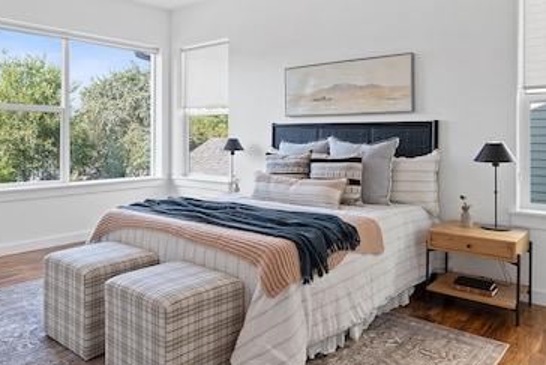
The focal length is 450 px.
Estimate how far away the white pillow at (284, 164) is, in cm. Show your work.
Edges: (264, 165), (310, 166)
Actual span ≈ 39.3 cm
Span in pixels = √((310 − 264)² + (166 − 165)²) = 46 px
Distance = focal length × actual span / span in pixels = 450 × 39.3 / 46 = 384.5 cm
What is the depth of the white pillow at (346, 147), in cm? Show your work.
Edges: (327, 142), (361, 151)
Actual span ≈ 30.6 cm
Span in pixels = √((361 − 327)² + (151 − 142)²) = 35 px
Distance = focal length × actual span / span in pixels = 450 × 30.6 / 35 = 393.4 cm
